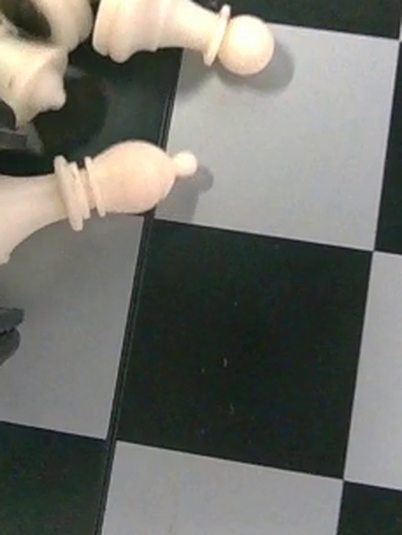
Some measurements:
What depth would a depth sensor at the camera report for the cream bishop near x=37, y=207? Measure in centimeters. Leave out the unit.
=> 9.5
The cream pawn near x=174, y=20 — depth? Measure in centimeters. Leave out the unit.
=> 9.2
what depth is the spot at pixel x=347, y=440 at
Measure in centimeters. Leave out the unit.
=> 9.6
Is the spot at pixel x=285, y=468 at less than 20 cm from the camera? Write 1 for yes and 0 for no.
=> 1
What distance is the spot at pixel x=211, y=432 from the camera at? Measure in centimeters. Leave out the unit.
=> 9.7
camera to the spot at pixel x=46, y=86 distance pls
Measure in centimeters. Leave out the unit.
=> 9.4
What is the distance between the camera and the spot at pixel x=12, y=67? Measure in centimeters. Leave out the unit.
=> 9.2
